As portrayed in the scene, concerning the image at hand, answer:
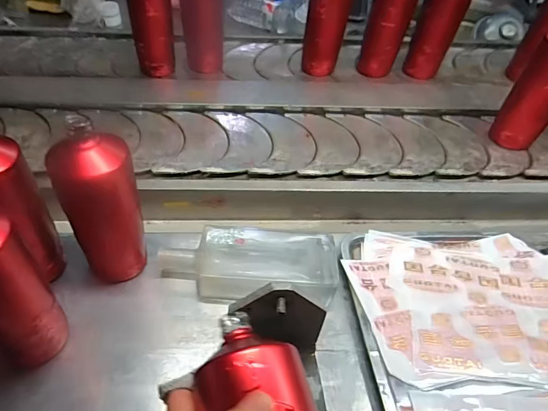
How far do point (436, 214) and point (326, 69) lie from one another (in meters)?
0.407

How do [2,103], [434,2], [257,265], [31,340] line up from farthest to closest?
[434,2] > [2,103] > [257,265] > [31,340]

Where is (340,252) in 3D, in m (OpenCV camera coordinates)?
(0.090, 0.066, 0.536)

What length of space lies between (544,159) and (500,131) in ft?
0.291

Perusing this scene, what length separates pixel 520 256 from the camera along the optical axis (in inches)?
22.70

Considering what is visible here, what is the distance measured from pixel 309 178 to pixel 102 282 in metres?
0.349

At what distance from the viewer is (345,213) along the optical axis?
639mm

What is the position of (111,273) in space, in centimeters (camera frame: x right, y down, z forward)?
(-20.9, 8.7, 46.9)

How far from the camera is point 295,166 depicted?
2.106 ft

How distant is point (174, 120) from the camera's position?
0.717m

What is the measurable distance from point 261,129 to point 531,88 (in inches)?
17.71

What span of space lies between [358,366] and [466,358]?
132 mm

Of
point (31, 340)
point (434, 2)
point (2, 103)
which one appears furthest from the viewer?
point (434, 2)

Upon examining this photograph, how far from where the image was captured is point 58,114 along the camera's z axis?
707 mm

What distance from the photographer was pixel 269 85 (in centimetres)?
85.0

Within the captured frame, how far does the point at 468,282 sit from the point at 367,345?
19.1cm

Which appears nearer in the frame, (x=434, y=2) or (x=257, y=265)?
(x=257, y=265)

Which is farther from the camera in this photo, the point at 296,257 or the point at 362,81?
the point at 362,81

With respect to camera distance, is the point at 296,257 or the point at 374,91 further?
the point at 374,91

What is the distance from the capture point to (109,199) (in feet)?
1.343

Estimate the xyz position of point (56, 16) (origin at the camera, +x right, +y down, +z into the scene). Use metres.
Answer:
(-0.643, -0.551, 1.122)

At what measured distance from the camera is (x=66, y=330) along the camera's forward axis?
42.0 cm

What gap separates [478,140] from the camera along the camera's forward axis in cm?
76.2
